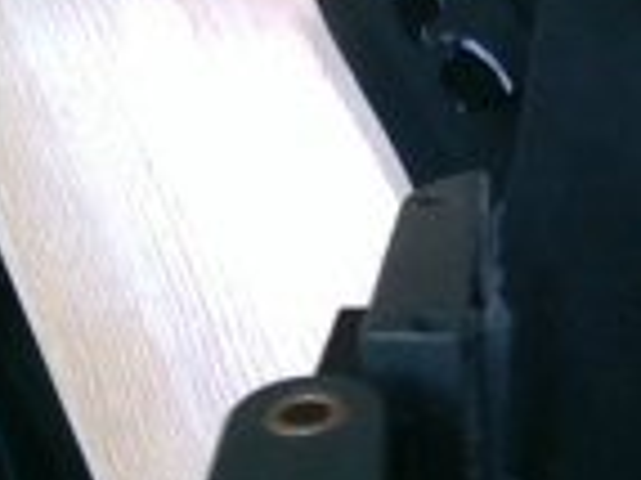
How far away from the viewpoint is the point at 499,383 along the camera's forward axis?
80 millimetres

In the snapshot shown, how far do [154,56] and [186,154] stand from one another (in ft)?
0.077

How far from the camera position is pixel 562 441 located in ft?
0.471

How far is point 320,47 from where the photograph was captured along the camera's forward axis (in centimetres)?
20.2

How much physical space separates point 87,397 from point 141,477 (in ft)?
0.064

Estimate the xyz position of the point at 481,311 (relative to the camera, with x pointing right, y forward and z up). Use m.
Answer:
(0.014, 0.081, -0.006)

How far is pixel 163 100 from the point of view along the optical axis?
211 millimetres

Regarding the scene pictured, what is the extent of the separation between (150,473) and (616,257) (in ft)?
0.327

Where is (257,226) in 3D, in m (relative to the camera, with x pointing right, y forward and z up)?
(-0.011, 0.199, 0.003)

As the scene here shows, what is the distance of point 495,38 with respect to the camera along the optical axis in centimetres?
17.3

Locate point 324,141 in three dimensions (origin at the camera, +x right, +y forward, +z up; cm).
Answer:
(0.2, 19.7, 2.0)

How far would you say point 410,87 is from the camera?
7.06 inches

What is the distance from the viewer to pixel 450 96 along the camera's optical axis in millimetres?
175

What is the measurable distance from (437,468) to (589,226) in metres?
0.083

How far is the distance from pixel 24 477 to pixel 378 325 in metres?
0.185

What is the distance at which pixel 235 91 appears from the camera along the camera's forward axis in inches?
8.11

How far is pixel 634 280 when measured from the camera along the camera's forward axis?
14.5 cm

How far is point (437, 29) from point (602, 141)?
41mm
